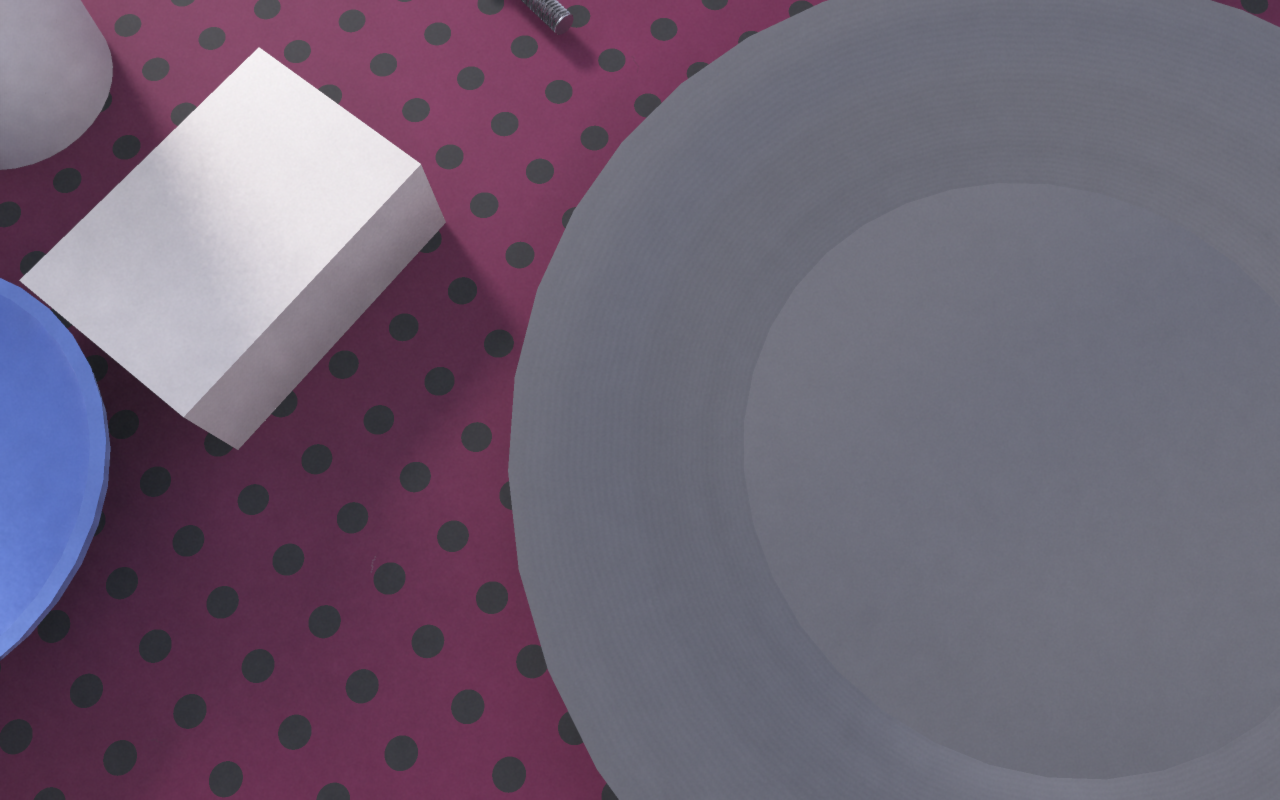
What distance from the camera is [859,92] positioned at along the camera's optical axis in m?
0.223

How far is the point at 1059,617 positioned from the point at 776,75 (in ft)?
0.425

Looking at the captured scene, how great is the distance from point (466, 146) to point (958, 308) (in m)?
0.119

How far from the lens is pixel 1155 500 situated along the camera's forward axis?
0.669ft

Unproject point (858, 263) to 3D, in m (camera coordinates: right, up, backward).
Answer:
(0.049, 0.030, -0.220)

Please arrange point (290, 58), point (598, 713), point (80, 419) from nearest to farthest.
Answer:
point (598, 713)
point (80, 419)
point (290, 58)

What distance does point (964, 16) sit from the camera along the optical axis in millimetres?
225

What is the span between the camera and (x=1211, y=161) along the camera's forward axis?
0.724 ft

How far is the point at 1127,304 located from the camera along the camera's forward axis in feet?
0.711

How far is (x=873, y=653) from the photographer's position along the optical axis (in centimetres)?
19.6

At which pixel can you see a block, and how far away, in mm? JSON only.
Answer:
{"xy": [241, 247], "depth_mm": 199}

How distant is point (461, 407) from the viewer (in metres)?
0.216

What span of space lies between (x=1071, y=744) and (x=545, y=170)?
0.165 m

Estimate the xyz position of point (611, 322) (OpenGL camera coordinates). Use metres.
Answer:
(-0.006, 0.016, -0.206)

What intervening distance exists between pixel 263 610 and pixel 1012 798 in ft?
0.498

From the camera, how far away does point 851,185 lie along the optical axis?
0.729ft

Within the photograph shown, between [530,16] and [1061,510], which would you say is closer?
[1061,510]

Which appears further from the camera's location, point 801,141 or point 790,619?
point 801,141
